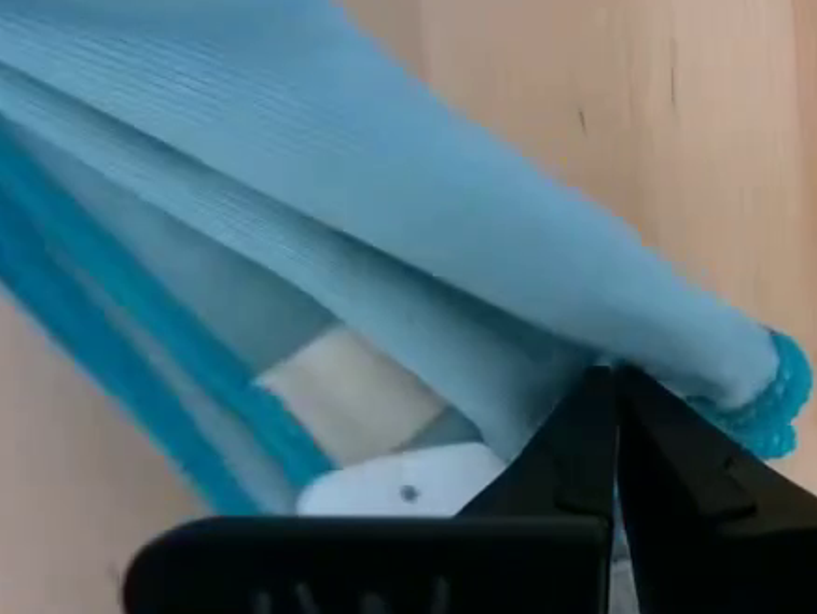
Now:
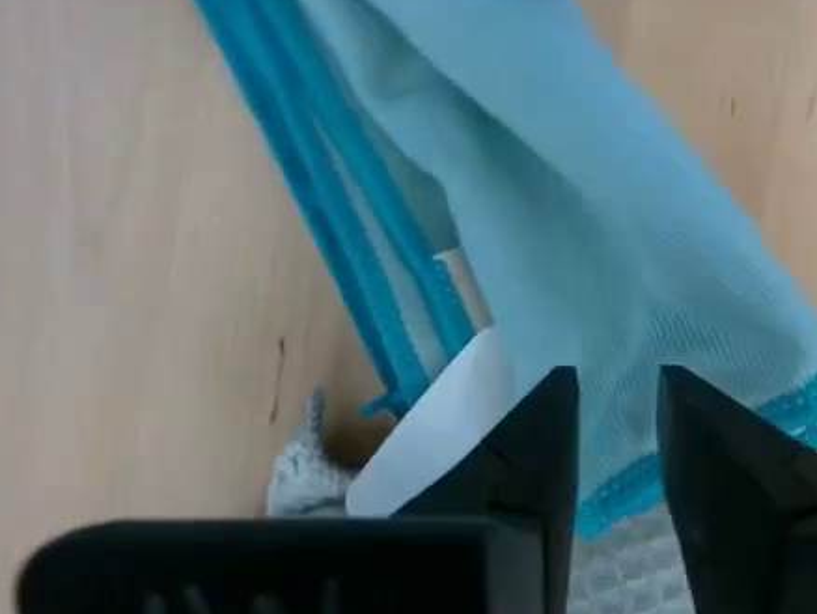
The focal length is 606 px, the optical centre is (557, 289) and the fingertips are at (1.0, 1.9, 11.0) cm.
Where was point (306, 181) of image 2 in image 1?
[79, 347]
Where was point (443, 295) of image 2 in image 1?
[278, 428]
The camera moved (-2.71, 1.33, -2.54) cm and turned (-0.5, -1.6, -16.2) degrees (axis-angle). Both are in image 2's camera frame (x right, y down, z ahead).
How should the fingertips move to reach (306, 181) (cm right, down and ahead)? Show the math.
Same point in image 1: (79, 347)
Lens distortion: small
Without the rotation = (79, 347) rotated by (0.5, 1.6, 16.2) degrees = (109, 210)
Shift in x = 109 − 306 = -197 px
Pixels from centre = 109 − 557 = -448 px
Depth = (focal length × move right − pixels from centre × move ahead) / shift = (606 × (-2.71) − (-448) × (-2.54)) / (-197) = (-1642.26 − 1137.92) / (-197) = -2780.18 / (-197) = 14.1 cm
Right of the camera = (x − centre x) × depth / focal length = (306 − 557) × 14.1 / 606 = -5.8 cm
Down from the camera = (y − centre y) × depth / focal length = (181 − 289) × 14.1 / 606 = -2.5 cm
From the fingertips = (right, down, depth) − fingertips = (-5.8, -2.5, 14.1) − (1.0, 1.9, 11.0) = (-6.8, -4.4, 3.1) cm
Would closing now pinch that exact spot? no
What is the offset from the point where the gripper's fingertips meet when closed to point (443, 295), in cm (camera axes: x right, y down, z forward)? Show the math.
Same point in image 1: (278, 428)
Lens distortion: small
Without the rotation = (278, 428) rotated by (0.5, 1.6, 16.2) degrees = (272, 341)
Shift in x = 272 − 443 = -171 px
Pixels from centre = 272 − 557 = -285 px
Depth = (focal length × move right − pixels from centre × move ahead) / shift = (606 × (-2.71) − (-285) × (-2.54)) / (-171) = (-1642.26 − 723.9) / (-171) = -2366.16 / (-171) = 13.8 cm
Right of the camera = (x − centre x) × depth / focal length = (443 − 557) × 13.8 / 606 = -2.6 cm
Down from the camera = (y − centre y) × depth / focal length = (295 − 289) × 13.8 / 606 = 0.1 cm
From the fingertips = (right, down, depth) − fingertips = (-2.6, 0.1, 13.8) − (1.0, 1.9, 11.0) = (-3.6, -1.8, 2.8) cm
Would closing now pinch that exact spot? no
